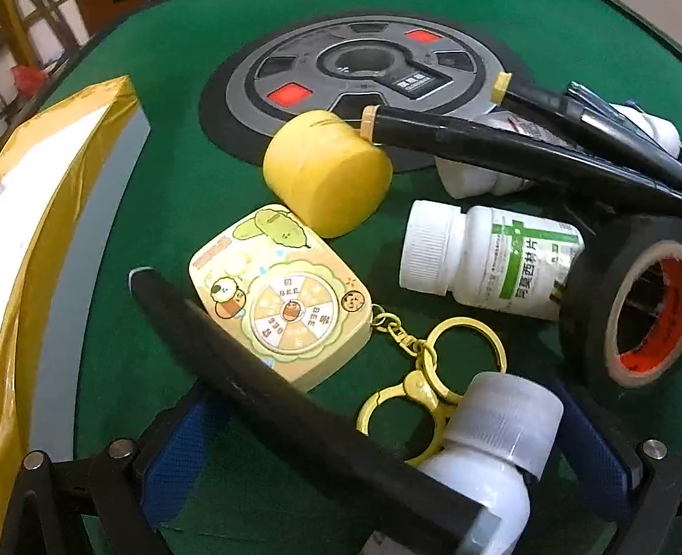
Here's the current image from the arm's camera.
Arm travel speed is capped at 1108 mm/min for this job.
For this image, determine the depth of the spot at pixel (x=277, y=523). Answer in cm. Return JSON.

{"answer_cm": 10.1}

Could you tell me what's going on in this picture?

A gripper's jaws reach over a green surface scattered with white bottles, a roll of black tape, black stick-like items, a yellow cylinder and a square cartoon-decorated keychain, with a round grey and black panel behind them.

Give me the direct distance from the white bottle at pixel (x=499, y=485) to the spot at pixel (x=631, y=66). Answer in cm. Return JSON.

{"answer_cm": 38.1}

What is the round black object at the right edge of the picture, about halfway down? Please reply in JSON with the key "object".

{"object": "roll of black tape"}

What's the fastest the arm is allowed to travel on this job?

The arm may travel at up to 1108 mm/min.

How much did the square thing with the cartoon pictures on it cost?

The photo doesn't show a price, so I can't tell what it cost.

